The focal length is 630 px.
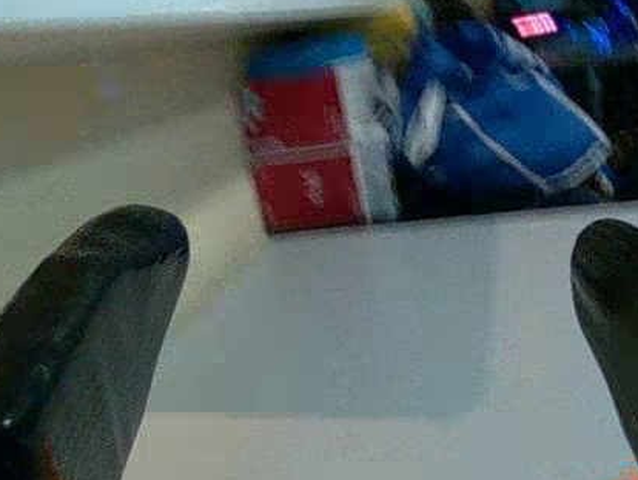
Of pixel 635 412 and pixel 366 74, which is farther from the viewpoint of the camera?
pixel 366 74

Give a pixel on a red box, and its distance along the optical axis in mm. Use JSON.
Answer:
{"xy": [310, 152], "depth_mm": 850}

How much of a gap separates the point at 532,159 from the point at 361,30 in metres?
0.318

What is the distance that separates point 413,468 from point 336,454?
51mm

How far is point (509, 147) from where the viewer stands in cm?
82.8

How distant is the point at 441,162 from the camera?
0.850 metres

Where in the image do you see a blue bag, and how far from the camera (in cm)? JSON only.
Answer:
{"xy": [493, 98], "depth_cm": 83.8}

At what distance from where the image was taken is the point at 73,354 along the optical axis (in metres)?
0.064

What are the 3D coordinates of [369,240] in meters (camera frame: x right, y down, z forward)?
(0.061, 0.000, 0.764)

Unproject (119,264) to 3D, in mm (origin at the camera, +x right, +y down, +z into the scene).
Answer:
(-24, 3, 77)

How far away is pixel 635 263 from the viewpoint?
84 mm

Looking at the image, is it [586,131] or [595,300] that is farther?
[586,131]

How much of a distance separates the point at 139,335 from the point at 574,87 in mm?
1062

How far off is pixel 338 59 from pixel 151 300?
771mm

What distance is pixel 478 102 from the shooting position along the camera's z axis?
2.772ft

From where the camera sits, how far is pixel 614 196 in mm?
826

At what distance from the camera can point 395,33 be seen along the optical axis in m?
0.924

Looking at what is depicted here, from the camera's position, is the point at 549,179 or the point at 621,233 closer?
the point at 621,233

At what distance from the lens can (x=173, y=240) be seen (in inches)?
3.74
